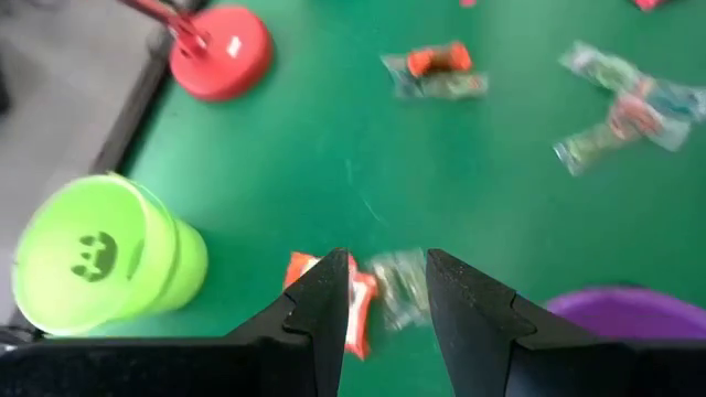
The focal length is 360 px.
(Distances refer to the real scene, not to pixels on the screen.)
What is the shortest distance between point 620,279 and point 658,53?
0.26 m

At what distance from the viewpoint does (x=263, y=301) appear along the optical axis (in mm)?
402

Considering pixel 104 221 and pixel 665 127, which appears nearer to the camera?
pixel 665 127

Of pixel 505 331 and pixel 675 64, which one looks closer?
pixel 505 331

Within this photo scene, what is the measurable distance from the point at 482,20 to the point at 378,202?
0.27 m

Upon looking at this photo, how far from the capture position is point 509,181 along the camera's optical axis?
38.6 centimetres

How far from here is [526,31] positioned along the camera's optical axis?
0.44 meters

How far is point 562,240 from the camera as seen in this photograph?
35.8 centimetres

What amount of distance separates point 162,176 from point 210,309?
197mm

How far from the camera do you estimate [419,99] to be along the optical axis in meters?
0.44

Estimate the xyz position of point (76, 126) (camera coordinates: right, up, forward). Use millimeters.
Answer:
(-419, 113, 529)

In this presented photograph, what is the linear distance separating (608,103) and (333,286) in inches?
17.24

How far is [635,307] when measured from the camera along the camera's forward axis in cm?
21.8

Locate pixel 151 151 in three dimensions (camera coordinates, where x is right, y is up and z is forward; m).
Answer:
(-0.288, 0.071, 0.500)

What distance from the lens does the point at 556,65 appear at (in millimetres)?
415

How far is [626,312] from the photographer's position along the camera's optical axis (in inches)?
8.79

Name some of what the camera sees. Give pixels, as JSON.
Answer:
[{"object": "orange sweet", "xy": [353, 303]}]

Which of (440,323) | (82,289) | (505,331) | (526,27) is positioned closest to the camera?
(505,331)
